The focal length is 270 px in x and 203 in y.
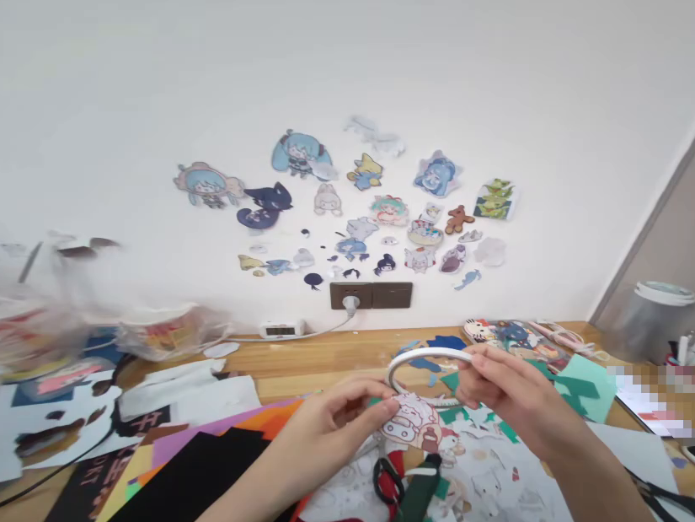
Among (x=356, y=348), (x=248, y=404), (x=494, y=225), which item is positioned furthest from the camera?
(x=356, y=348)

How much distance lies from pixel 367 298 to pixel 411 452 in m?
0.35

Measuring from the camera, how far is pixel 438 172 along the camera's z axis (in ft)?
1.49

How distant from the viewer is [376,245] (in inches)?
20.75

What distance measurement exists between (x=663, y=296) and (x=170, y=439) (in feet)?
2.72

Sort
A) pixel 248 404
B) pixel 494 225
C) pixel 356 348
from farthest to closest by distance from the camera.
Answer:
1. pixel 356 348
2. pixel 494 225
3. pixel 248 404

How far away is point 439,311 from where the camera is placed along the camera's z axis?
0.60 metres

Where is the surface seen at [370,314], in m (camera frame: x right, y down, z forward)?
(0.052, 0.164, 0.608)

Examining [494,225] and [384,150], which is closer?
[384,150]

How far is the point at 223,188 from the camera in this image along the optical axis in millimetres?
491

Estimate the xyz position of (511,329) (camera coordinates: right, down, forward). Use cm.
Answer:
(35.5, 20.3, 50.6)

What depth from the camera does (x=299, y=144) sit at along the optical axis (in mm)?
453

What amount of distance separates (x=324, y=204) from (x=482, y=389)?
0.43m

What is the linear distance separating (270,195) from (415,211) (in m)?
0.24

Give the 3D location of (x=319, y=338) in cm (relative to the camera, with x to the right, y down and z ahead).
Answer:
(-5.8, 23.2, 62.3)

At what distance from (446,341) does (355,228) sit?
38.7 cm

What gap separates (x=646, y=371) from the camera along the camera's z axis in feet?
1.22

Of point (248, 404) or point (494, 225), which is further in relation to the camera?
point (494, 225)

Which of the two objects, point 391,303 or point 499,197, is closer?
point 499,197

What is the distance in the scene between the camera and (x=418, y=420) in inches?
7.63

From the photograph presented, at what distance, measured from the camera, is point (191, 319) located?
561 mm

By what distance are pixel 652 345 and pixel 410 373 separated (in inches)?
21.70

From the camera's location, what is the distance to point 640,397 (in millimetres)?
374
